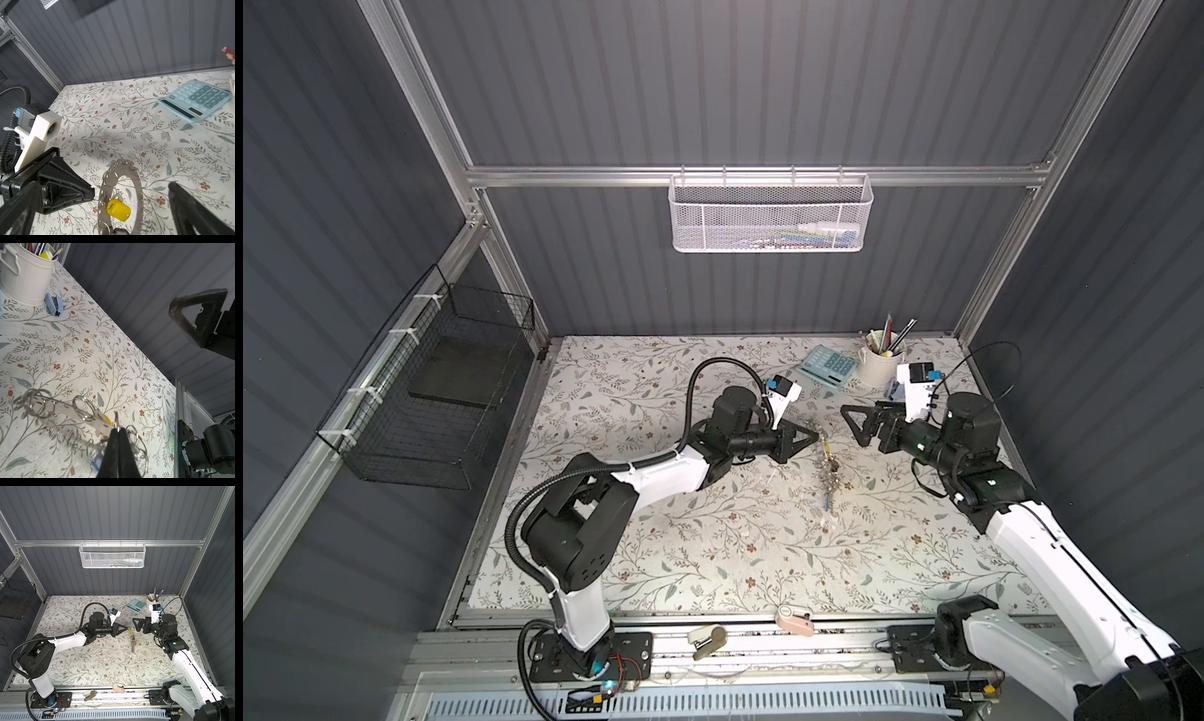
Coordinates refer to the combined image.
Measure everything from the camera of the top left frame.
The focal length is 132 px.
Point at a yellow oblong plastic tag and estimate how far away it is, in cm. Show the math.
Location: (118, 207)
Edges: (108, 204), (130, 216)
Size in pixels = √((130 - 108)² + (216 - 204)²) = 25 px
Physical size ≈ 3.7 cm
Distance = focal length × physical size / size in pixels = 132 × 3.7 / 25 = 19.5 cm
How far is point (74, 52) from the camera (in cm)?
65.5
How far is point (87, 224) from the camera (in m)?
0.32
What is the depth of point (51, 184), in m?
0.18
